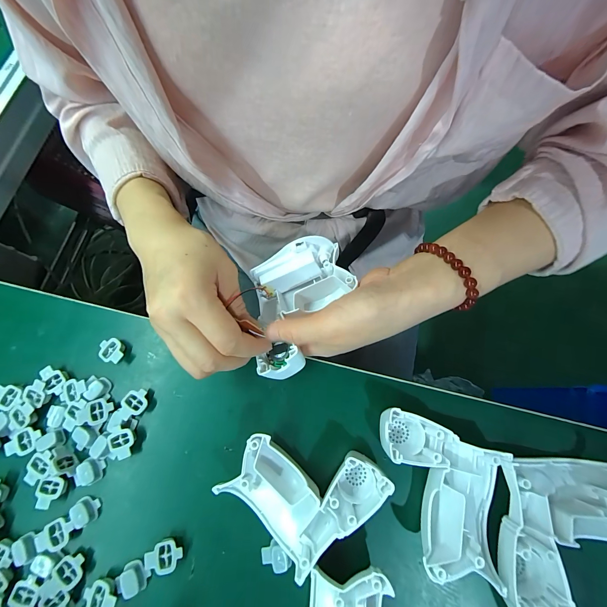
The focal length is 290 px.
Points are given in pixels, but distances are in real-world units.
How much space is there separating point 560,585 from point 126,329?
0.400 m

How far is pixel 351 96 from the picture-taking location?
0.174m

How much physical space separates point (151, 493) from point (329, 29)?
355mm

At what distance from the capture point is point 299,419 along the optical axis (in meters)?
0.260

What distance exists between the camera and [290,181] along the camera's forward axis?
25.6cm

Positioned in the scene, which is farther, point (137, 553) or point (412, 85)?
point (137, 553)

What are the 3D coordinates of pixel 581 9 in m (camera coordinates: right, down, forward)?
(0.148, -0.157, 0.155)

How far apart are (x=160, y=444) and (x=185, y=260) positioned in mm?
169

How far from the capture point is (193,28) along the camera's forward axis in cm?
15.8

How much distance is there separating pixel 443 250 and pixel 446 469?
0.163 m

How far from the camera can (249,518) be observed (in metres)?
0.242

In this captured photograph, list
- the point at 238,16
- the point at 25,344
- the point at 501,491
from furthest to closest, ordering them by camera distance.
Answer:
the point at 25,344, the point at 501,491, the point at 238,16

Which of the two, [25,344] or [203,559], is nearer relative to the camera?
[203,559]

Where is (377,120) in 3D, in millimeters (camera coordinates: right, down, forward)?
(48, -120, 190)

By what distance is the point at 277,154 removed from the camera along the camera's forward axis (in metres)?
0.232

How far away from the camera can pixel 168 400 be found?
10.51 inches

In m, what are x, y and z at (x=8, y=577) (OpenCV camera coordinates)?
(-0.236, 0.219, 0.232)

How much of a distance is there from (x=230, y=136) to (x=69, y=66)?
15.9cm

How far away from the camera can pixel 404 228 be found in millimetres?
414

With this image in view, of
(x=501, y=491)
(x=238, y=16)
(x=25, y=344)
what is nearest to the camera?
(x=238, y=16)

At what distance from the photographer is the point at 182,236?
0.232 meters

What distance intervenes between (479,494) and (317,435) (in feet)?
0.442

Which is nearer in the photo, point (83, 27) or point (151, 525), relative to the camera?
point (83, 27)
